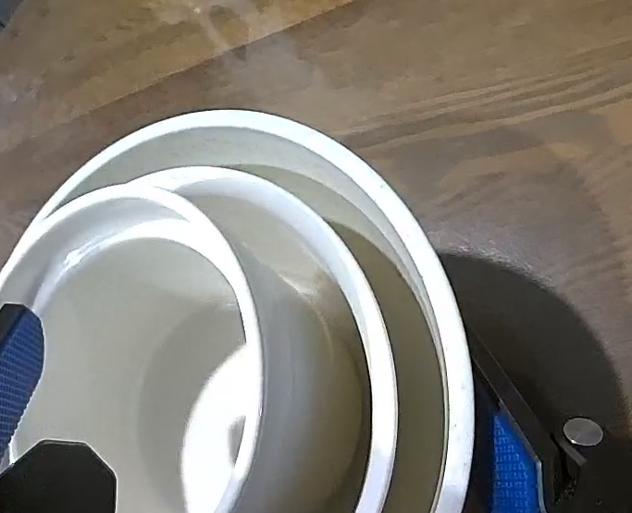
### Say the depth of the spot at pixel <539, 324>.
Looking through the camera, the spot at pixel <539, 324> is about 14.5 centimeters away.

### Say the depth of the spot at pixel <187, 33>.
Looking through the camera, the spot at pixel <187, 33> is about 29.4 centimeters away.

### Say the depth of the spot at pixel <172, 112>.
Looking through the camera, the spot at pixel <172, 112> is about 26.9 centimeters away.

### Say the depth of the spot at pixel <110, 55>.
Looking through the camera, the spot at pixel <110, 55> is about 33.6 centimeters away.

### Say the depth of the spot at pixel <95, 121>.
Looking through the camera, the spot at pixel <95, 121> is about 31.1 centimeters away.

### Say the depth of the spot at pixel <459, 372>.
Looking through the camera, the spot at pixel <459, 372> is about 9.1 centimeters away.

